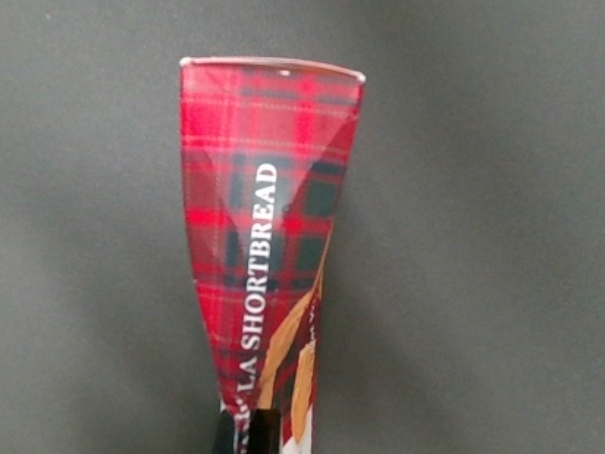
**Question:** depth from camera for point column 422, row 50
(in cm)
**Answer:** That's 23.5 centimeters.

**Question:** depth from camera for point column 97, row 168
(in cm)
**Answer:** It's roughly 23.0 centimeters from the lens.

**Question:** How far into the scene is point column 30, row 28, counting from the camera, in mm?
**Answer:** It's 225 millimeters away.

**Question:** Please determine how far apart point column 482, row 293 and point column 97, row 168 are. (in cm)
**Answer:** Roughly 16.9 centimeters.

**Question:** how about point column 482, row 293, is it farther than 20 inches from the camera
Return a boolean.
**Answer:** False

